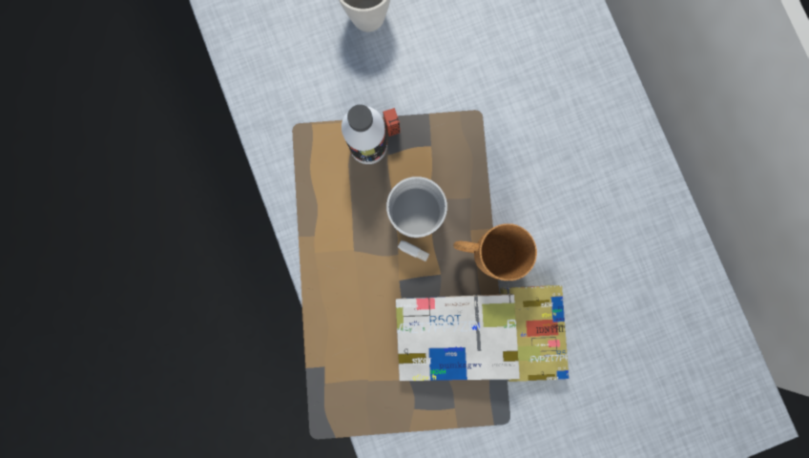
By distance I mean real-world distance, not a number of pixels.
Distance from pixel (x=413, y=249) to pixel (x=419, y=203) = 2.6 inches
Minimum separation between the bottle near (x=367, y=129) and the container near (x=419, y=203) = 2.1 inches
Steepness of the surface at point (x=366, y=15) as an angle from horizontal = 83°
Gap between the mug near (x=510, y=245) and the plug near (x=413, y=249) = 1.6 inches
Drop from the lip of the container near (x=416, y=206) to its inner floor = 2.3 inches
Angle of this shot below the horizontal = 85°
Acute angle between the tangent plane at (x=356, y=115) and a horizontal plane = 0°
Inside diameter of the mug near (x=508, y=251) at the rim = 2.7 inches
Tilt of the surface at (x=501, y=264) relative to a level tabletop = 0°
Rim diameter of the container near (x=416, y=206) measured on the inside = 2.9 inches
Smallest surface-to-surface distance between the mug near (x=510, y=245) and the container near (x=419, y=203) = 1.1 inches
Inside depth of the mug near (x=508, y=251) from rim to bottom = 3.6 inches
